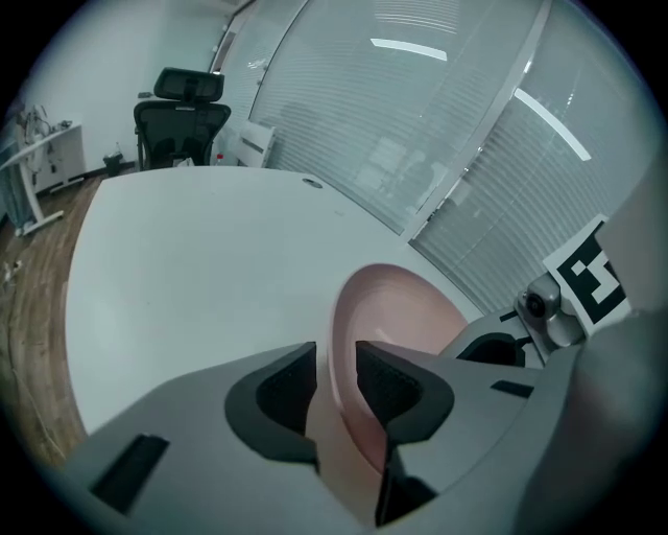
Question: camera to the plate at pixel <402, 312> distance pls
Answer in cm.
Answer: About 18.0 cm

Question: delta depth the point at <443, 137> vs the point at <199, 252> (cm)?
Answer: About 16.3 cm

Question: What's the depth to the point at <225, 282> (cm)?
Answer: About 12.8 cm

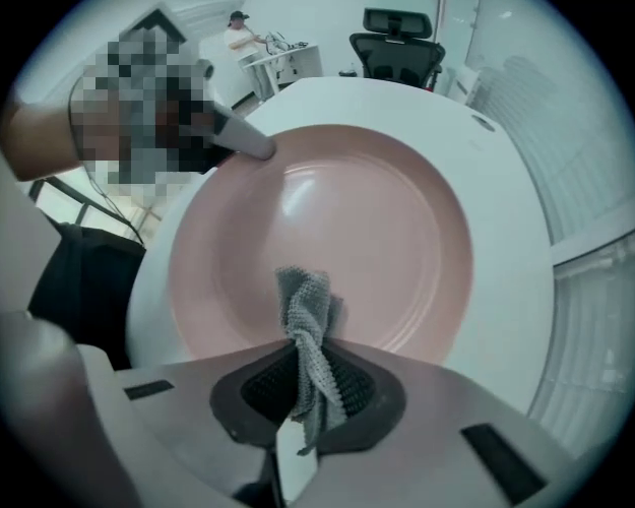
Question: camera to the cloth at pixel <307, 306> distance pls
Answer in cm.
Answer: About 10.3 cm

Question: delta depth the point at <333, 176> vs the point at <305, 310> (cm)?
Answer: About 4.7 cm

Question: What's the depth to the point at <304, 152> (cm)?
Answer: About 15.3 cm

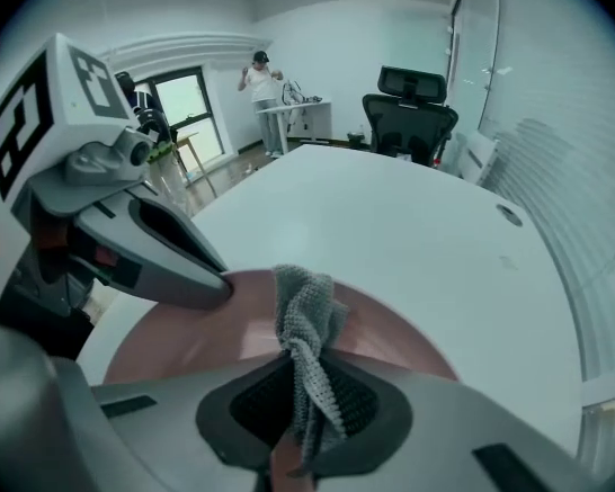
Question: camera to the white table at pixel <402, 227> distance pls
Answer in cm.
Answer: About 20.1 cm

Question: delta depth the point at <367, 244> vs the pink plate at pixel <188, 334> (cm)?
Answer: About 7.2 cm

Question: What's the depth to the point at <342, 184> (cm)?
Answer: About 28.4 cm

